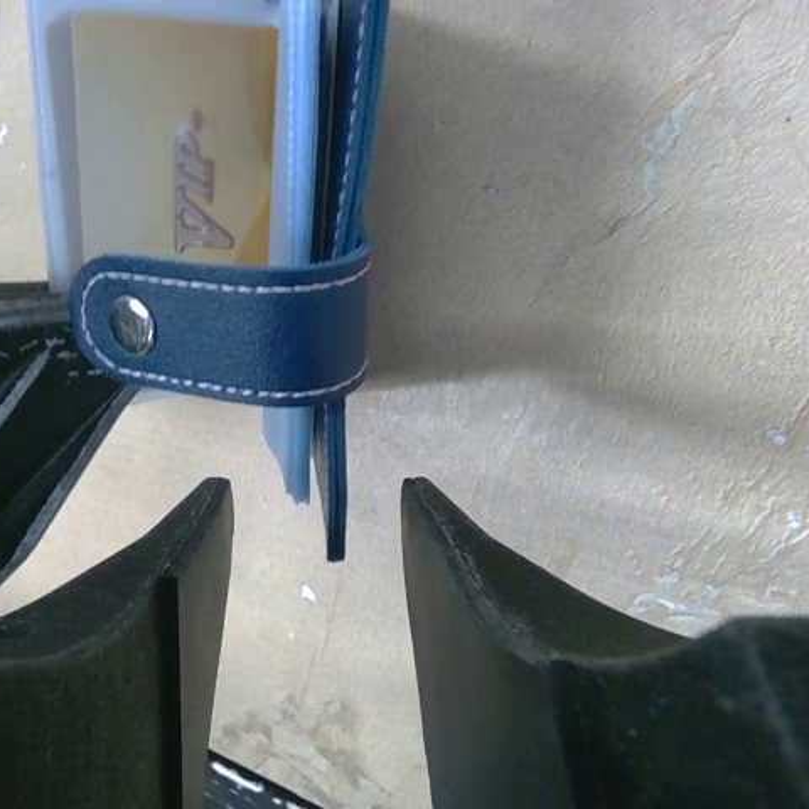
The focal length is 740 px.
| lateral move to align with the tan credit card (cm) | left: 3.0 |
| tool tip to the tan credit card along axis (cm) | 7.0 |
